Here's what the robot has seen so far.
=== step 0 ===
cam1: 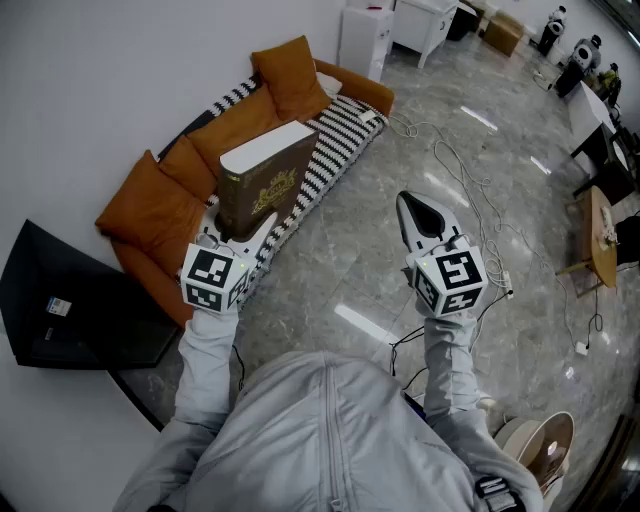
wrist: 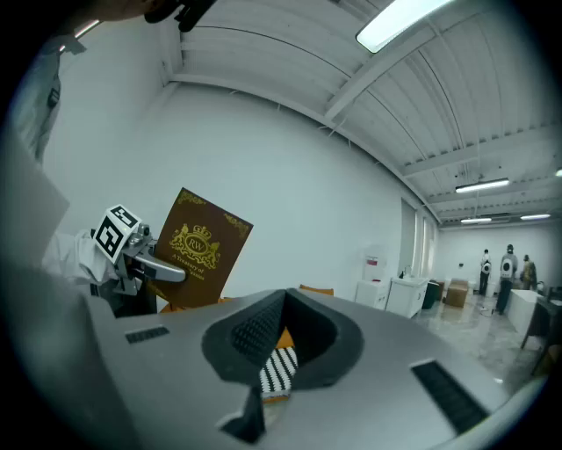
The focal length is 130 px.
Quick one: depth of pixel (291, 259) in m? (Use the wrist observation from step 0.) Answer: 1.25
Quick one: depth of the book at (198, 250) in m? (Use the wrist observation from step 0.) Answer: 0.22
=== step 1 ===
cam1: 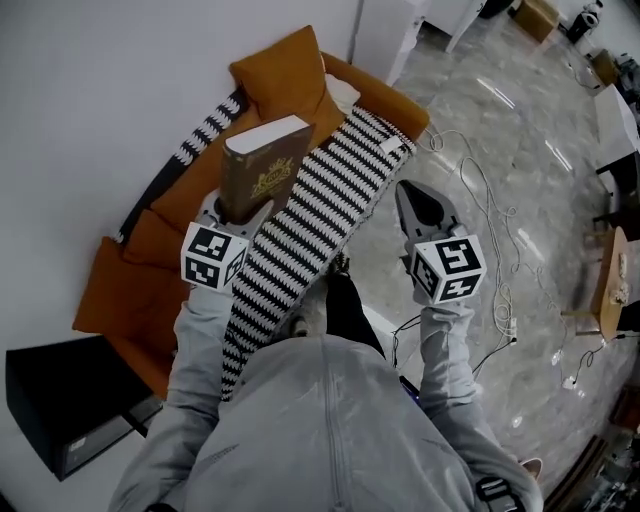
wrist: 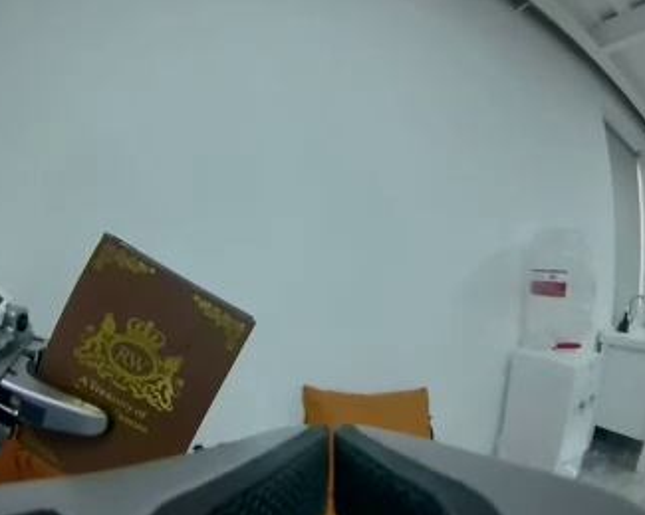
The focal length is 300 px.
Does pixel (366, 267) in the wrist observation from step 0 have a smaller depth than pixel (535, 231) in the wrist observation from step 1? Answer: Nope.
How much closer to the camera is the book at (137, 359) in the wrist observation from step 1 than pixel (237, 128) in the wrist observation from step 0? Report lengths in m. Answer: 0.92
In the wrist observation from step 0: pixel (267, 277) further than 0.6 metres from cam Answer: Yep.
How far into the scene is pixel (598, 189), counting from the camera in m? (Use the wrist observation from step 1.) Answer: 1.47
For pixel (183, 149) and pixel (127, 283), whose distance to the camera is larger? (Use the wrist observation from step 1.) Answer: pixel (183, 149)
